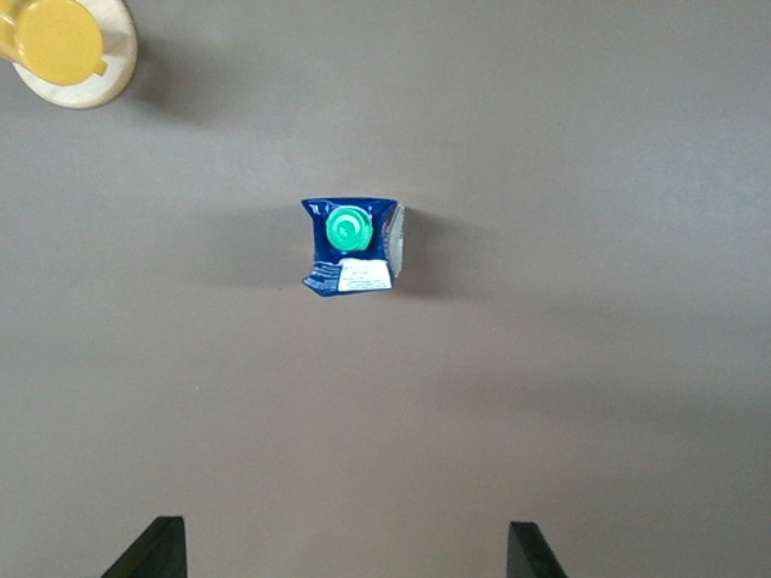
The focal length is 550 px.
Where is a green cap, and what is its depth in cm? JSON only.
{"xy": [351, 229], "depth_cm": 39.5}
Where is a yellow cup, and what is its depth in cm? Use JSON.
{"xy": [48, 36], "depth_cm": 41.4}
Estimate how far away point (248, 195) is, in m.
0.58
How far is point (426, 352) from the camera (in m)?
0.62
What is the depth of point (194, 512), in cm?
67.4
